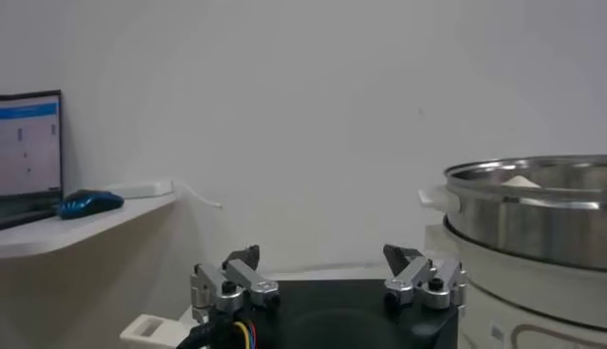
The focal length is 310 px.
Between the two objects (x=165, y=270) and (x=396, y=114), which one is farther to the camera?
(x=165, y=270)

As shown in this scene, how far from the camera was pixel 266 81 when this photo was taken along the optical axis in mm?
633

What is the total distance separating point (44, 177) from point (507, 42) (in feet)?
3.188

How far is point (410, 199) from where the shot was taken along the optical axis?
0.662 metres

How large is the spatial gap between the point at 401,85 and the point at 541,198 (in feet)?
1.319

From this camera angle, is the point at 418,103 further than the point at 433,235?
Yes

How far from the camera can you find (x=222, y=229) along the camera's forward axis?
2.211 feet

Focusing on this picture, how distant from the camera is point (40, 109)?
0.636 metres

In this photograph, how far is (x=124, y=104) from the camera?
2.107 feet

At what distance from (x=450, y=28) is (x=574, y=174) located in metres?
0.347

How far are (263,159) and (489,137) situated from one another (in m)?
0.473

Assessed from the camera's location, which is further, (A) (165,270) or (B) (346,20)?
(A) (165,270)

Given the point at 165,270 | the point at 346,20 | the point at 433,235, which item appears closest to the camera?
the point at 433,235

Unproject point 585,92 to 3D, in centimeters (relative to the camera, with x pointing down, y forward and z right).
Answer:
(-17.2, 62.5, 56.6)

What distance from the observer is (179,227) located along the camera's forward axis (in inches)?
26.53

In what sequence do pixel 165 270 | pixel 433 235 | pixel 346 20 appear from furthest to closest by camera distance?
1. pixel 165 270
2. pixel 346 20
3. pixel 433 235

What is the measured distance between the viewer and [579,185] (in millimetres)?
459

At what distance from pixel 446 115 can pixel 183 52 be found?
0.551m

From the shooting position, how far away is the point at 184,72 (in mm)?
633

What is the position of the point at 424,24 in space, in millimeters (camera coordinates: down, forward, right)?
(-304, 614, 234)

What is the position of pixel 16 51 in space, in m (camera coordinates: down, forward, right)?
(-0.257, 0.634, -0.595)

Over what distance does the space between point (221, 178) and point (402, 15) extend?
0.493m

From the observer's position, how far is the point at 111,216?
44.3 cm
